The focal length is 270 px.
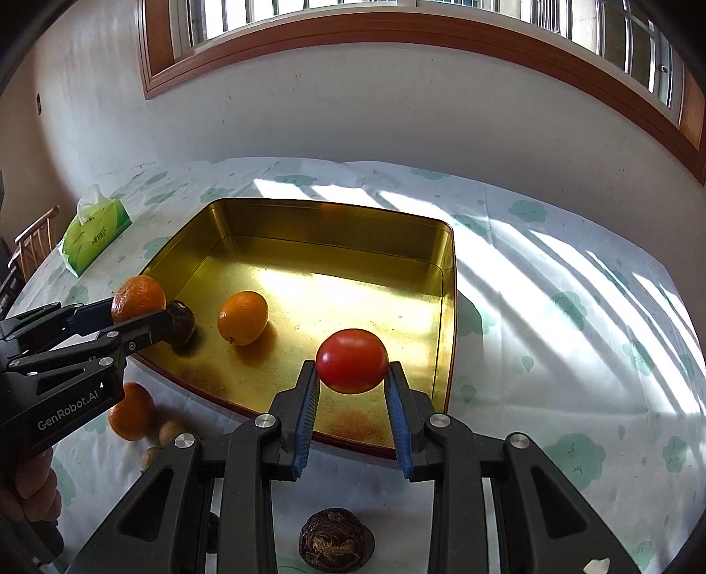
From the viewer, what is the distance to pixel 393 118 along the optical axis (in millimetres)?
432

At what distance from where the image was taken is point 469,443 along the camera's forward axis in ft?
0.207

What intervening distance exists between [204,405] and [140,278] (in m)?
0.095

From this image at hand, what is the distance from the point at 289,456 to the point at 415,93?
54.1 cm

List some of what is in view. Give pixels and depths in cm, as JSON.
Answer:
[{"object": "tin", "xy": [327, 221], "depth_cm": 23.5}, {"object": "red tomato", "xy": [352, 360], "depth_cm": 10.6}, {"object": "dark wrinkled fruit", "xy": [181, 327], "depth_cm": 17.9}]

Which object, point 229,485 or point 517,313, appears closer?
point 229,485

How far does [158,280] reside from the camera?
194 mm

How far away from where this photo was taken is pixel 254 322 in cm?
17.4

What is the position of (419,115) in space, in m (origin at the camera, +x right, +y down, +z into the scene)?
(0.126, -0.343, 0.412)

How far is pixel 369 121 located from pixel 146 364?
530mm

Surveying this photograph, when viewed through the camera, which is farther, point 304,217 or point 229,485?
point 304,217

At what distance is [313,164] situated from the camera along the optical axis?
1.312 ft

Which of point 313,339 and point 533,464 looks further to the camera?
point 313,339

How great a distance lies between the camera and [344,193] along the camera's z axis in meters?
0.333

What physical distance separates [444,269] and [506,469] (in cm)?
17.6

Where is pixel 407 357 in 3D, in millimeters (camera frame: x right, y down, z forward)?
(38, 40, 182)

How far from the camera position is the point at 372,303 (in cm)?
21.3

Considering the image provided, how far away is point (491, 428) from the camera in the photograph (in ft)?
0.472
